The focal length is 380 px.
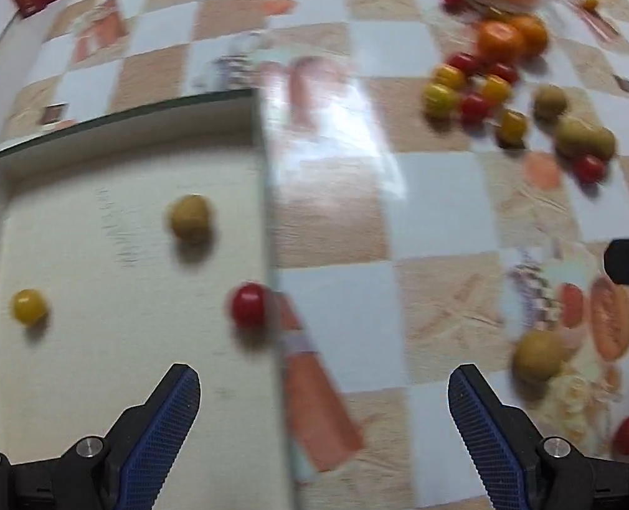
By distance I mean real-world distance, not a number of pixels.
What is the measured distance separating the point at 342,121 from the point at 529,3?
0.704 ft

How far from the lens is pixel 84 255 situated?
204 mm

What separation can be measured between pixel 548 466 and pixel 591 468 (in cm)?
1.1

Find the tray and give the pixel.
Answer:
[121, 227]

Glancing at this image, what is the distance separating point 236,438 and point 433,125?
21.5 cm

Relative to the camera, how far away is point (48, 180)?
0.224m

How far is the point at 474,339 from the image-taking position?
184 mm

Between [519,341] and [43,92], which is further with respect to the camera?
[43,92]

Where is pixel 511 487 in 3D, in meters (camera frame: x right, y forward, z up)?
(0.042, 0.064, -0.050)

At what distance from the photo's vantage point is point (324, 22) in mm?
264

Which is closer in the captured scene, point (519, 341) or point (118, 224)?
point (519, 341)

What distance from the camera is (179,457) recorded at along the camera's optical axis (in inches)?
6.59

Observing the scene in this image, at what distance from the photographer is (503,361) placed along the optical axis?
18.0 cm

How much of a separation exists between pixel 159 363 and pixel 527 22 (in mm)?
344

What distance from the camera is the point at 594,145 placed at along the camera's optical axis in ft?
0.671

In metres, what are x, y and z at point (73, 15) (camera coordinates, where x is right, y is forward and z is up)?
(-0.262, 0.296, 0.261)

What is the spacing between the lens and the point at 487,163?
8.55 inches

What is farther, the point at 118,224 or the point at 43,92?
the point at 43,92
